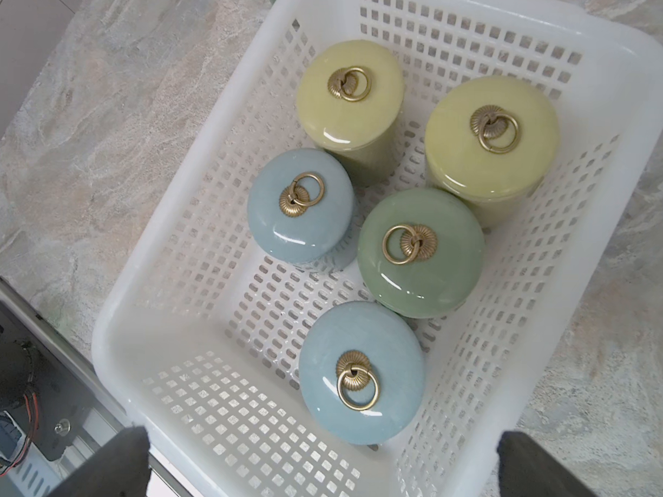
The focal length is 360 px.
Prompt: What's the lateral misalignment of the basket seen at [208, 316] relative to the jaws? Write numbers in words.
Response: four inches left

Prompt: How far does the hand need to go straight ahead to be even with the basket? Write numbers in words.
Response: nine inches

